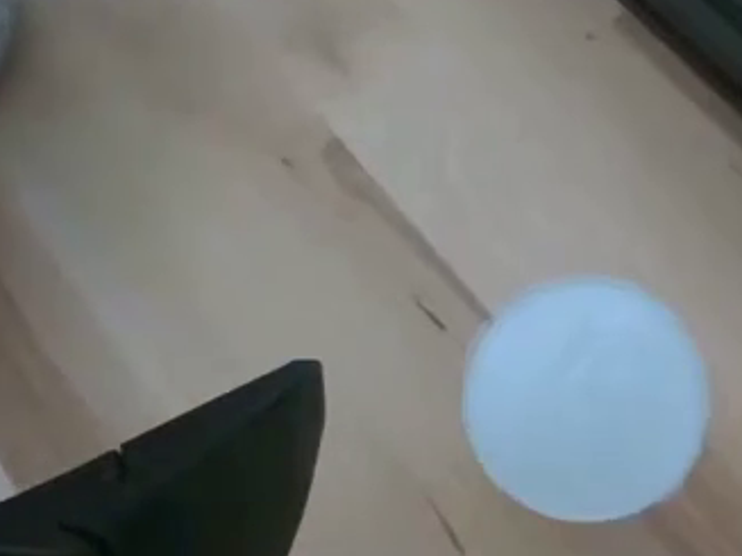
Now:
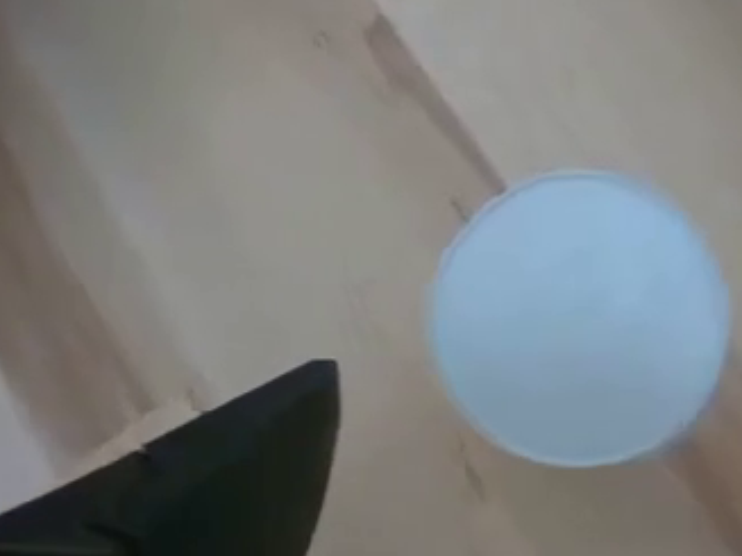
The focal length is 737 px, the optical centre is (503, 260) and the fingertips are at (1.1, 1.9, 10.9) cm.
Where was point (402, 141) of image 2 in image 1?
[364, 249]
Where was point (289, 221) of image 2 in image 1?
[269, 328]
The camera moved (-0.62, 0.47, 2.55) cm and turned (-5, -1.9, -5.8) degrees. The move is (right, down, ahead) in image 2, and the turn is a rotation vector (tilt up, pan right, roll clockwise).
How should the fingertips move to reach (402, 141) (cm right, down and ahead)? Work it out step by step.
Match in image 1: (364, 249)
Lens distortion: small
Corrected for the turn = (364, 249) rotated by (5, 1.9, 5.8) degrees = (393, 172)
Shift in y = 172 - 141 = 31 px
Pixels from centre = 172 - 260 = -88 px
Depth = (focal length × move down - pixels from centre × move ahead) / shift = (737 × 0.47 - (-88) × 2.55) / 31 = (346.39 - (-224.4)) / 31 = 570.79 / 31 = 18.4 cm
Right of the camera = (x - centre x) × depth / focal length = (402 - 503) × 18.4 / 737 = -2.5 cm
Down from the camera = (y - centre y) × depth / focal length = (141 - 260) × 18.4 / 737 = -3.0 cm
From the fingertips = (right, down, depth) - fingertips = (-2.5, -3.0, 18.4) - (1.1, 1.9, 10.9) = (-3.6, -4.9, 7.5) cm
If I closed now, would that point be between the fingertips? no
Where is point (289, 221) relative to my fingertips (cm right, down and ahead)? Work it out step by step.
Match in image 1: (269, 328)
Lens distortion: small
Corrected for the turn = (269, 328) rotated by (5, 1.9, 5.8) degrees = (294, 241)
Shift in y = 241 - 221 = 20 px
Pixels from centre = 241 - 260 = -19 px
Depth = (focal length × move down - pixels from centre × move ahead) / shift = (737 × 0.47 - (-19) × 2.55) / 20 = (346.39 - (-48.45)) / 20 = 394.84 / 20 = 19.7 cm
Right of the camera = (x - centre x) × depth / focal length = (289 - 503) × 19.7 / 737 = -5.7 cm
Down from the camera = (y - centre y) × depth / focal length = (221 - 260) × 19.7 / 737 = -1.0 cm
From the fingertips = (right, down, depth) - fingertips = (-5.7, -1.0, 19.7) - (1.1, 1.9, 10.9) = (-6.8, -2.9, 8.8) cm
If I closed now, would that point be between the fingertips? no
